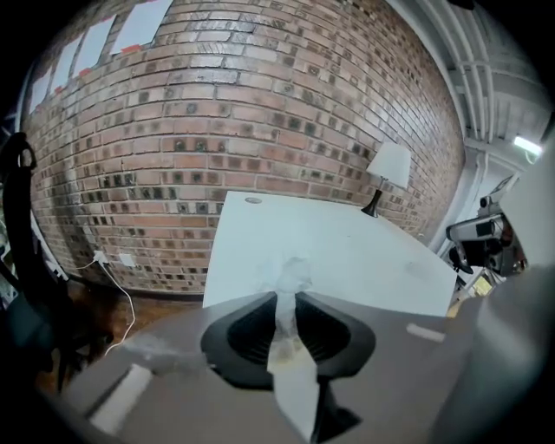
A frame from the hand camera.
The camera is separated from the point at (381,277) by 21.3 cm.
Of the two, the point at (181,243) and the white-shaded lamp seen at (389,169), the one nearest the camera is the white-shaded lamp seen at (389,169).
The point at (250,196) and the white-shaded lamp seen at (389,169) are 59.3 cm apart.
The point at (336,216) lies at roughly 46.6 cm from the camera.
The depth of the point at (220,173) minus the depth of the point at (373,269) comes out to 20.8 cm.
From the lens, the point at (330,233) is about 33.2 cm away.
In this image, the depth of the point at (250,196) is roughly 46.4 cm.
